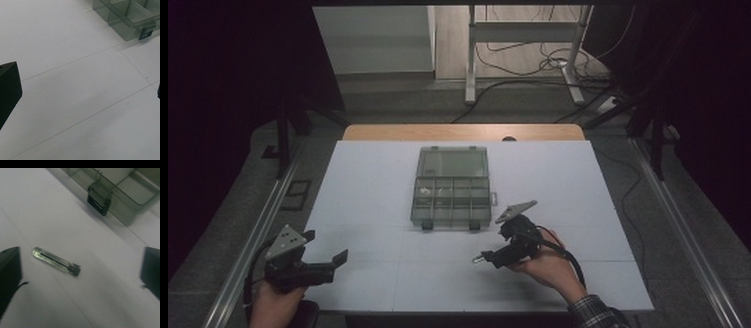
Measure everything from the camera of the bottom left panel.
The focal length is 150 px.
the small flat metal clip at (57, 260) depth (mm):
149
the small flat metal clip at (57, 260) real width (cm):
1.2
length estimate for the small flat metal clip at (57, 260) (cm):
5.4
